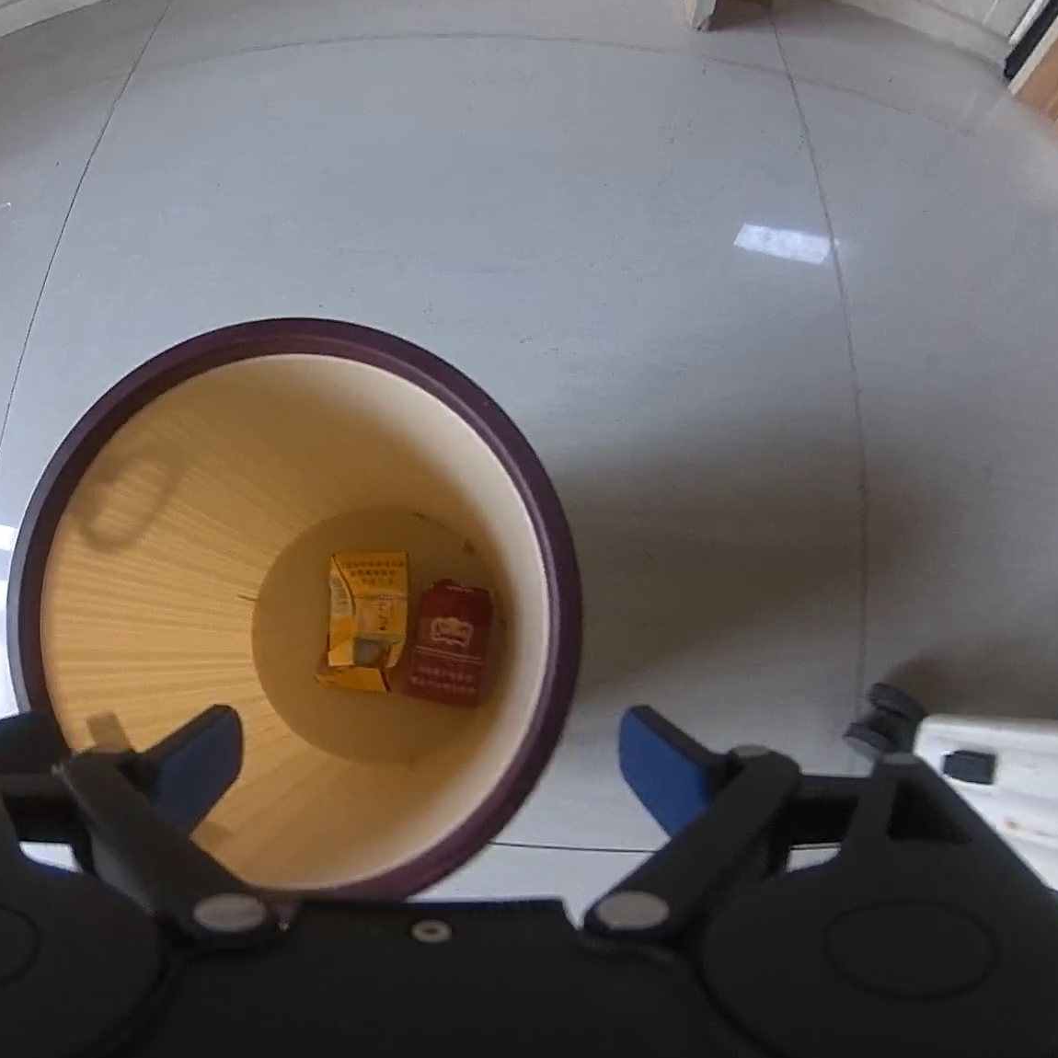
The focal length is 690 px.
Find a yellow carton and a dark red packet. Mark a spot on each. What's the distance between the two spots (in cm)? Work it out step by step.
Yellow carton: at (368, 583), depth ≈ 47.1 cm
Dark red packet: at (455, 616), depth ≈ 46.1 cm
Offset across the image ≈ 6.4 cm
Depth offset = 47.1 - 46.1 = 1.0 cm
Distance = sqrt(offset across the image^2 + depth offset^2) = sqrt(6.4^2 + 1.0^2) = 6.5 cm
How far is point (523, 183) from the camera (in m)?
0.541
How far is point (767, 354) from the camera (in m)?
0.497
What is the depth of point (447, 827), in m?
0.241
